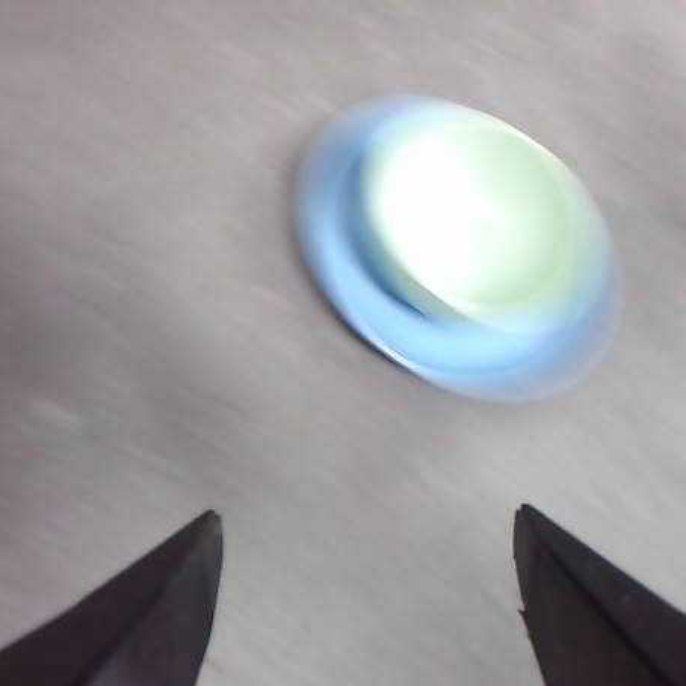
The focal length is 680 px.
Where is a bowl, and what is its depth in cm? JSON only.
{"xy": [473, 219], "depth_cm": 45.3}
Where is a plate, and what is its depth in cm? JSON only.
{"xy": [337, 281], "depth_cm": 38.8}
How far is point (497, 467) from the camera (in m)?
0.400
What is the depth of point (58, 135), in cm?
37.7
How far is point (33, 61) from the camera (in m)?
0.388
